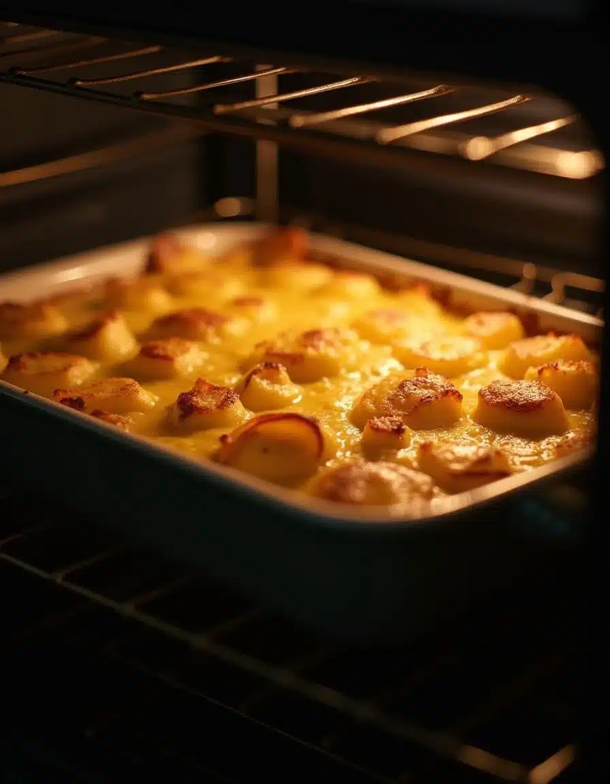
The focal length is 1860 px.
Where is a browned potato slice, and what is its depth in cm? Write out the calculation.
Pixel: (375, 485)
Edge pixels: (312, 482), (433, 490)
Size in the image = sqrt((433 - 312)^2 + (490 - 482)^2) = 121 px
True size: about 5.0 cm
Distance = focal length * true size / size in the image = 1860 * 5.0 / 121 = 76.9 cm
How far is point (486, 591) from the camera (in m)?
0.746
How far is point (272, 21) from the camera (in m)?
0.721
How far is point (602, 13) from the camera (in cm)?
64.5
